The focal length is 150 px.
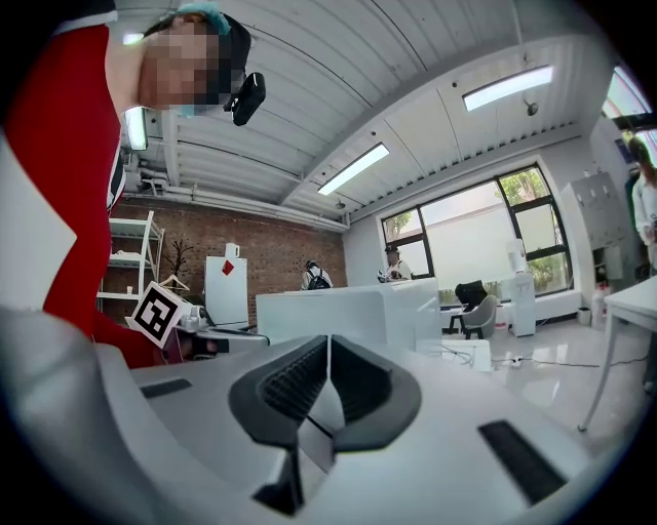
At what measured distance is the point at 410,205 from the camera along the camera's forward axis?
2.950 m

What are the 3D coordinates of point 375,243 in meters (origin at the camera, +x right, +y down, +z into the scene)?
(1.031, -0.342, 3.410)

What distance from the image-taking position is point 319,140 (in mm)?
1713

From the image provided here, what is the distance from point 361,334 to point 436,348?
257mm

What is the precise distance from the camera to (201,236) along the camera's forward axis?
2031 mm

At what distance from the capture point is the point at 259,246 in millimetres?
2667

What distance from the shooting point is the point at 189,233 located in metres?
1.903

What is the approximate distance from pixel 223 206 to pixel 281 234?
120.4 centimetres

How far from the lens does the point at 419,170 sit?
7.525 feet

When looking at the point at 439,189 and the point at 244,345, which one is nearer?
the point at 244,345

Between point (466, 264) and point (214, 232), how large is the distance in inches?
170.80

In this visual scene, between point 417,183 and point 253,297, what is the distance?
3.663 meters

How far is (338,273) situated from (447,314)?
98.00 inches

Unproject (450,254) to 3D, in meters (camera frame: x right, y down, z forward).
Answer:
(2.226, -0.071, 2.445)

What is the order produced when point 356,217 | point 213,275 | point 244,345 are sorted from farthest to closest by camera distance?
1. point 356,217
2. point 213,275
3. point 244,345

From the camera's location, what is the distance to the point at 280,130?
149.0 centimetres

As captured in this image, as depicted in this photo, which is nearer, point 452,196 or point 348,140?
point 348,140

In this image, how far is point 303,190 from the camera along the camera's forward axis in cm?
268.7

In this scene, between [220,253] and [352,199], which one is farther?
[352,199]

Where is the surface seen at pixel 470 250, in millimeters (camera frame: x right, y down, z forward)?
(2485, -140, 2177)

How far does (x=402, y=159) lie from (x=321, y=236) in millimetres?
2337

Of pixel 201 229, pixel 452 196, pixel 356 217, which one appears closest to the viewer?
pixel 201 229

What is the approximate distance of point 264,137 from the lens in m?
1.542
